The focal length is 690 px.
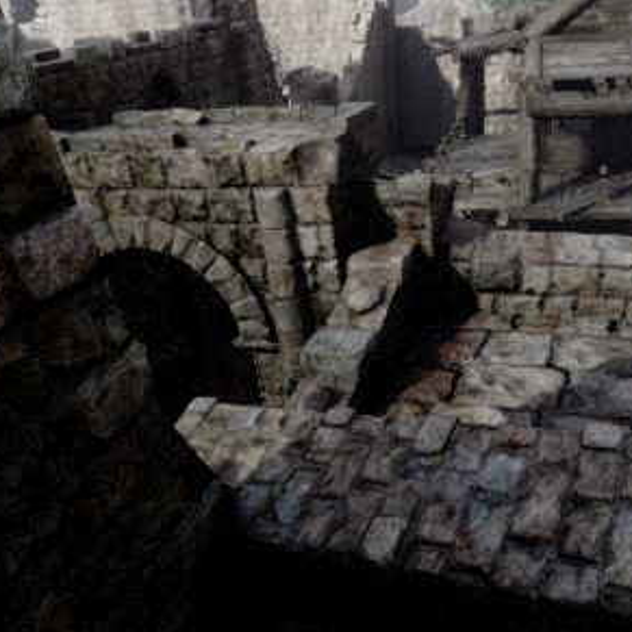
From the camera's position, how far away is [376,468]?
5453 millimetres

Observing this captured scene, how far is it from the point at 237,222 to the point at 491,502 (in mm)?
6089

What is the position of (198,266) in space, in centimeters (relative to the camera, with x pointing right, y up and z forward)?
(-158, 73, 1022)

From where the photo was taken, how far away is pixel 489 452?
5.05 metres

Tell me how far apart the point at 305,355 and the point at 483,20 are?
28.5 m

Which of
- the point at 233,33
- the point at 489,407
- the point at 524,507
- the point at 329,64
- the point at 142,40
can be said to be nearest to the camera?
the point at 524,507

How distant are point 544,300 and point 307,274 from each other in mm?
3395

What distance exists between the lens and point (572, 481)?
454cm

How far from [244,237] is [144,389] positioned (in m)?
5.43

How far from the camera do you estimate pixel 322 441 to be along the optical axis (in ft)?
19.6

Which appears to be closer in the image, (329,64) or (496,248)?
(496,248)

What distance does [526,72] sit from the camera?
13.8 meters

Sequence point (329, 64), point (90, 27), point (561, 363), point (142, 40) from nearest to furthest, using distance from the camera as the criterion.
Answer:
point (561, 363), point (142, 40), point (329, 64), point (90, 27)

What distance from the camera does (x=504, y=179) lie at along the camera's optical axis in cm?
1635

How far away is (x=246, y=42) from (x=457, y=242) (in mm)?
10963

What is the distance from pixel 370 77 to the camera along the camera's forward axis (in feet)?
98.1

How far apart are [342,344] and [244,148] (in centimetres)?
298

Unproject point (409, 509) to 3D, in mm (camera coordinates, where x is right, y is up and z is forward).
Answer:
(697, -1381, 4991)

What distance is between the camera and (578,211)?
13.8 meters

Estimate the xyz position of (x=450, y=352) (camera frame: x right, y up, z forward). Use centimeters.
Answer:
(184, -49, 916)

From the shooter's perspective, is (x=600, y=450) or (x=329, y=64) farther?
(x=329, y=64)

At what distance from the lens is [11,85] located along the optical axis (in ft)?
11.6

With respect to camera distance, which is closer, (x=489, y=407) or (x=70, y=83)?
(x=489, y=407)
